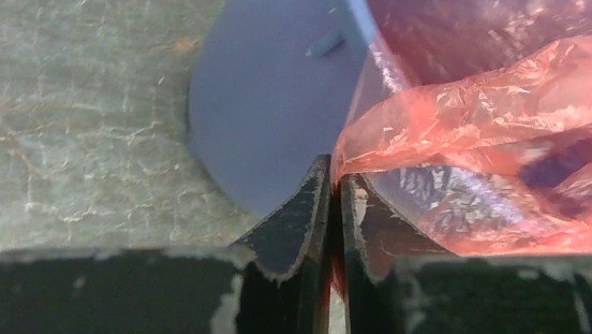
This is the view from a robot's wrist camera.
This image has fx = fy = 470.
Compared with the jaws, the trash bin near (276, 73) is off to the left.
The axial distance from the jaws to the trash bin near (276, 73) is 69 millimeters.
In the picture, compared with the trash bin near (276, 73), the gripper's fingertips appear lower.
